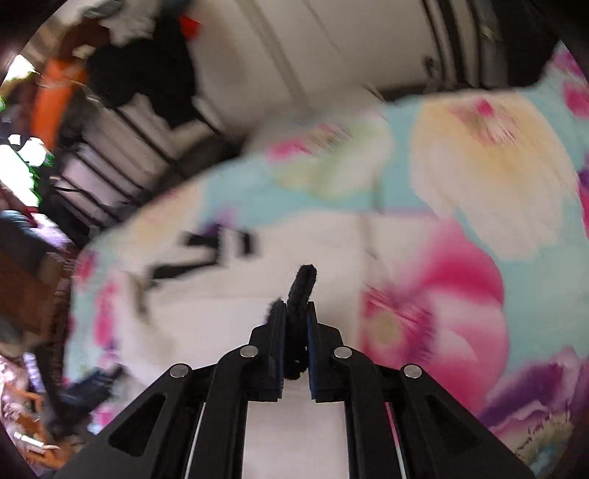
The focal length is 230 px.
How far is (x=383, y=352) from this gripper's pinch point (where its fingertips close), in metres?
0.081

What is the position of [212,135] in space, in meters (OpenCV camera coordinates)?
(-0.272, -0.377, 0.640)

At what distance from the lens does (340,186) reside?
0.722ft

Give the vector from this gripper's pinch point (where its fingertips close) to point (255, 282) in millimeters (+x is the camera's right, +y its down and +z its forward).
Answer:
(-41, -5, 93)

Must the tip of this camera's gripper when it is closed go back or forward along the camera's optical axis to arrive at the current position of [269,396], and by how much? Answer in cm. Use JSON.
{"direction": "back", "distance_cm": 6.6}

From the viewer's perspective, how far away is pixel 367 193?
0.206m

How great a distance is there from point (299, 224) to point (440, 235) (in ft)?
0.441

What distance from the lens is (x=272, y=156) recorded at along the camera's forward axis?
0.287 meters

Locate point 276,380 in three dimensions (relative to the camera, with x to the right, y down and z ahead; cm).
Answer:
(-0.6, 4.2, 6.5)

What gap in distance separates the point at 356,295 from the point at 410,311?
46 mm

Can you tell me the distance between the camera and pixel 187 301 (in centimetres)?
25.0

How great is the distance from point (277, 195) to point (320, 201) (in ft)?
0.182

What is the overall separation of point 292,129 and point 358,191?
34.3cm

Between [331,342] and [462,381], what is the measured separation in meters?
0.126

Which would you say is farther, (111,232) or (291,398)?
(111,232)

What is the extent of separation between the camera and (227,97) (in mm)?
583

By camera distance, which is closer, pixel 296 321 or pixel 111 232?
pixel 296 321

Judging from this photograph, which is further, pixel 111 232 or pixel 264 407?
pixel 111 232

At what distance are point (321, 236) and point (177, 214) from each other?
0.254 m

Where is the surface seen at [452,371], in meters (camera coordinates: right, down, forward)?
(0.115, 0.088, 0.119)

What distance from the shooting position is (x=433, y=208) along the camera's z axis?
173mm

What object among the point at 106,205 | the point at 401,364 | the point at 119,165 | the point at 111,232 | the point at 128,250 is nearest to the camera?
the point at 401,364

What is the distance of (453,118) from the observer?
175mm

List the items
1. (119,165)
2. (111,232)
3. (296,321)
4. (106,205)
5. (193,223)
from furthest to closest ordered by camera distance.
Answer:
(106,205) > (119,165) > (111,232) > (193,223) > (296,321)

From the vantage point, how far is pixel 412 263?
0.550ft

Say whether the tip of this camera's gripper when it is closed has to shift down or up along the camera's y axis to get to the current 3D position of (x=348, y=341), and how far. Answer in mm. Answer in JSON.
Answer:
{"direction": "down", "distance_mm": 33}

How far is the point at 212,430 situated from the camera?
0.039m
